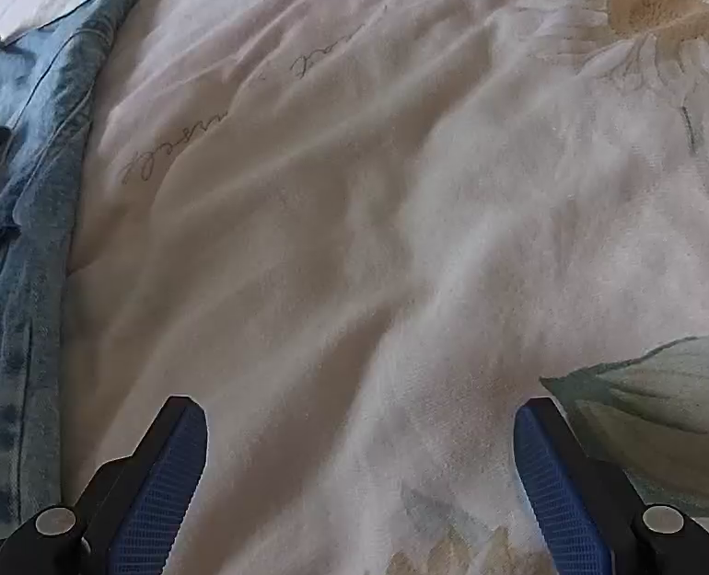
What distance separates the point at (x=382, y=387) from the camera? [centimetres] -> 15
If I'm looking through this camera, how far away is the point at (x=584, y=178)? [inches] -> 6
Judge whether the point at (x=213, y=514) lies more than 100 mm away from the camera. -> Yes.
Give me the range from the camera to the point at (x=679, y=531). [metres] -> 0.07
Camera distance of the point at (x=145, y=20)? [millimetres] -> 312
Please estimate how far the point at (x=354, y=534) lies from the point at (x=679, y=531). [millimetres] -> 83
